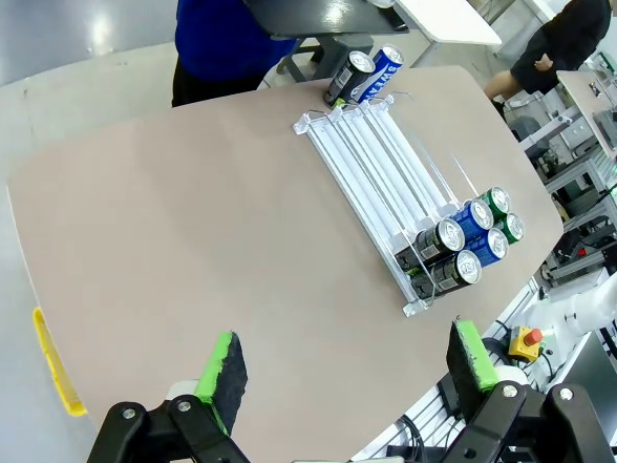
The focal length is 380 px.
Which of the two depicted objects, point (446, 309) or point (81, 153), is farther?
point (446, 309)

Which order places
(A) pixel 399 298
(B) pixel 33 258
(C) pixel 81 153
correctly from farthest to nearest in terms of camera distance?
(A) pixel 399 298 > (C) pixel 81 153 > (B) pixel 33 258

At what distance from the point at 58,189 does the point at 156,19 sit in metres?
1.814

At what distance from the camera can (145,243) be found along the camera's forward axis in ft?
1.561

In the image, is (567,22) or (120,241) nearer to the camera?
(120,241)

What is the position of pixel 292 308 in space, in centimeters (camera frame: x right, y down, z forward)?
(-2.3, 10.8, 52.8)

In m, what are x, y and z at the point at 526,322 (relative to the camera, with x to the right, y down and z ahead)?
(0.607, 0.257, 0.921)

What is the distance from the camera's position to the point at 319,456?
46.0 centimetres

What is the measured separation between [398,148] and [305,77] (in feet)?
4.358

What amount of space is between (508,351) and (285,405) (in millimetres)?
659

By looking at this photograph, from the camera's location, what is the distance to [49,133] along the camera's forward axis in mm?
1299

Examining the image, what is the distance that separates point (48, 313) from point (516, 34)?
4.077 m

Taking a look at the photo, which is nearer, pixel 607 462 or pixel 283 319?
pixel 607 462

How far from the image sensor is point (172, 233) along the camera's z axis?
1.627ft

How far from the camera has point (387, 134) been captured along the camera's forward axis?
2.411ft

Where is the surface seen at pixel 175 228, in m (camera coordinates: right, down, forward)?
(-0.182, -0.004, 0.501)

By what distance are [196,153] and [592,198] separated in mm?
2575

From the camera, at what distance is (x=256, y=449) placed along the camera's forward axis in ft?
1.420

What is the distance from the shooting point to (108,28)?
5.321 ft

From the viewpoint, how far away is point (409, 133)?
77.8 centimetres

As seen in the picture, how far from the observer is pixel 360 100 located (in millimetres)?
737

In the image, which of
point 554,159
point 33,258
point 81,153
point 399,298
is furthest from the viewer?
point 554,159

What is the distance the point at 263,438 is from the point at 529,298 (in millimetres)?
885
